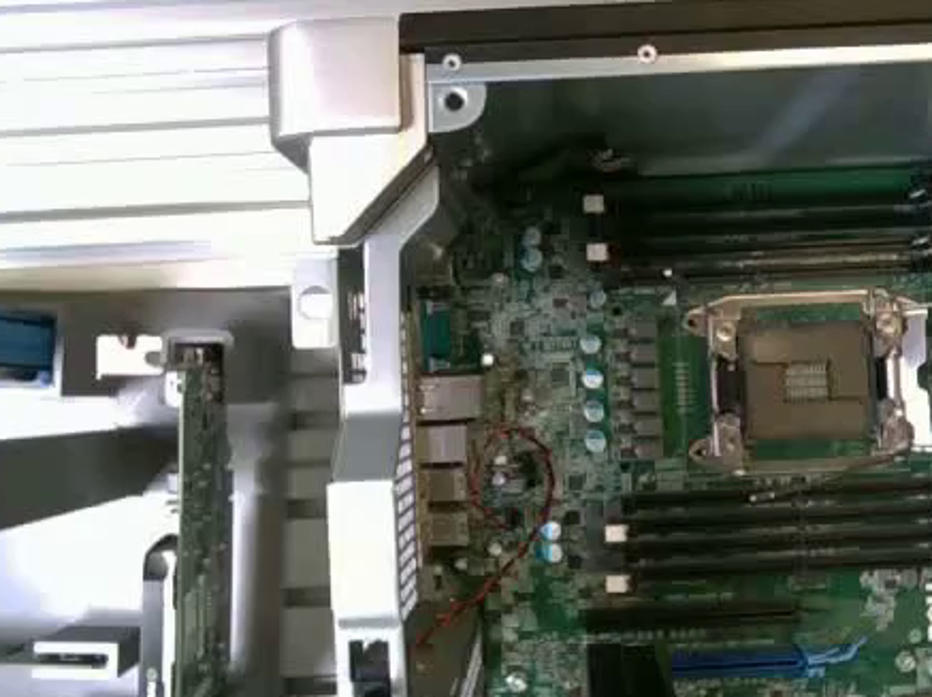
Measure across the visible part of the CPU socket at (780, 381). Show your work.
Actual size ≈ 8.2 cm
Edges: (711, 385), (903, 376)
Size in the image = sqrt((903 - 711)^2 + (385 - 376)^2) = 192 px
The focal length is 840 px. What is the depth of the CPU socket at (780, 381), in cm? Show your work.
Distance from the camera = focal length * actual size / size in the image = 840 * 8.2 / 192 = 35.9 cm
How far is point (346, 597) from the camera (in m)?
0.209
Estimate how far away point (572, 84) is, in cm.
22.6
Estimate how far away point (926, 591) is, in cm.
35.9
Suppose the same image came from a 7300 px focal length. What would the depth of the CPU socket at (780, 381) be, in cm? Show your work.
Distance from the camera = focal length * actual size / size in the image = 7300 * 8.2 / 192 = 311.8 cm
